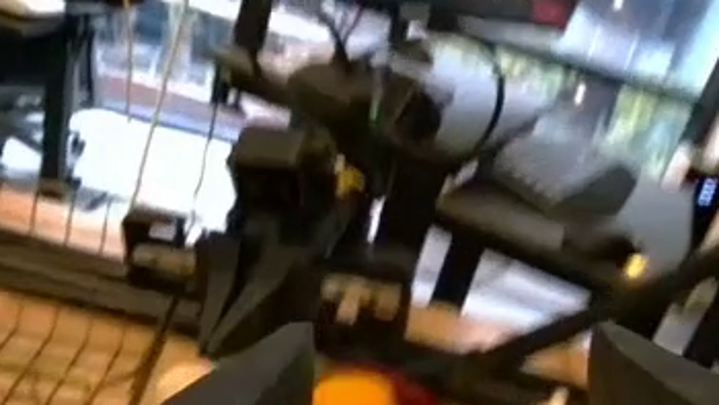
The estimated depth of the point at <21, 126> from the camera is 1838 mm.
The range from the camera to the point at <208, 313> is 367 mm.
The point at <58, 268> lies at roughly 614 mm from the camera.
